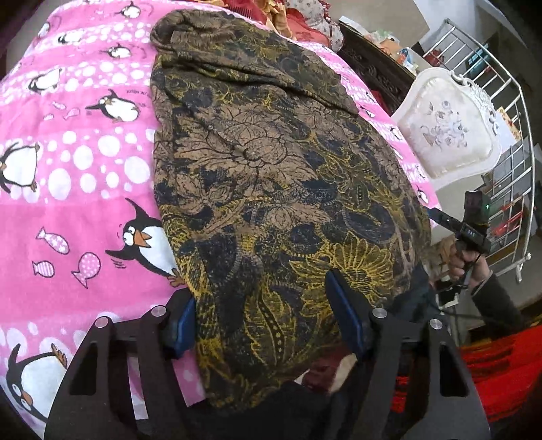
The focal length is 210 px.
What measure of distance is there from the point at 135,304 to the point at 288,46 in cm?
50.1

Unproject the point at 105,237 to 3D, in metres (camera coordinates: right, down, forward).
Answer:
(-0.088, 0.009, 0.089)

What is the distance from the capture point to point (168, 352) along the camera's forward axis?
0.060 m

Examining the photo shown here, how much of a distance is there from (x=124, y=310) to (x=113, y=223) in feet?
0.159

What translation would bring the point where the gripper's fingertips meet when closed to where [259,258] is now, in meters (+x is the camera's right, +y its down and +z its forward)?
(-0.004, -0.012, -0.002)

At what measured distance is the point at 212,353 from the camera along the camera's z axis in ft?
0.282

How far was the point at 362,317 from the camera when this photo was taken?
0.237 ft

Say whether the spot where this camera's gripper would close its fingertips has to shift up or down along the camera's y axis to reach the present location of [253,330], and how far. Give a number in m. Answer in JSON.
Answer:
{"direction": "down", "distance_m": 0.025}

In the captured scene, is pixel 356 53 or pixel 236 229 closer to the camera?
pixel 236 229

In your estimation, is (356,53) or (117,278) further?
(356,53)

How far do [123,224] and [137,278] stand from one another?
0.105 feet

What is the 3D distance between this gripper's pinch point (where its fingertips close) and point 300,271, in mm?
22

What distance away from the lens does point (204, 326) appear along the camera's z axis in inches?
3.49

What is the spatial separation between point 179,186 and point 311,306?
4.50 inches

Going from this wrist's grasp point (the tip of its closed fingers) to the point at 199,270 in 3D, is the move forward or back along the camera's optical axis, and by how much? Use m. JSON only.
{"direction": "back", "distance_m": 0.030}

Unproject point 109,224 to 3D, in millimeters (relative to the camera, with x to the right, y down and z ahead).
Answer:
(-89, 1, 93)

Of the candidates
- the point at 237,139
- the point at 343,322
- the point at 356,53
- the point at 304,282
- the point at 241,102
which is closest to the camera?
the point at 343,322

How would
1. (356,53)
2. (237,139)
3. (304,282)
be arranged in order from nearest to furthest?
1. (304,282)
2. (237,139)
3. (356,53)

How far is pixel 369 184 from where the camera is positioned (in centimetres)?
22.5

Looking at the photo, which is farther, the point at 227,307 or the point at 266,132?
the point at 266,132

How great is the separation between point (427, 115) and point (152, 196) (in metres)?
0.917

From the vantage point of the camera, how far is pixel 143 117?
137 mm

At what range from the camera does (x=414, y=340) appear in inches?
2.20

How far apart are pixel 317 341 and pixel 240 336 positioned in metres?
0.051

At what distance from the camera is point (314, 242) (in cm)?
14.9

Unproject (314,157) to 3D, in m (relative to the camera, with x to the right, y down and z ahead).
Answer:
(0.049, -0.066, 0.204)

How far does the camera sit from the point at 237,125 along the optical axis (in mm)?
175
